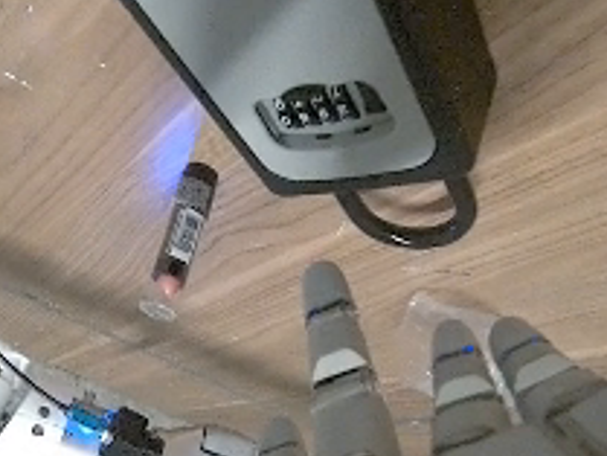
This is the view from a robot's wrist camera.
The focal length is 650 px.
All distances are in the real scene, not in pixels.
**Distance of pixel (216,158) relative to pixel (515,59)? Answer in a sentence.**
Taking depth into account, pixel (515,59) and pixel (216,158) are 150 mm apart.

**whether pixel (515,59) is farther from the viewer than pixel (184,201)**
No.

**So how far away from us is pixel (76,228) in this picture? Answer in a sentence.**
Pixel (76,228) has a depth from the camera of 438 mm.

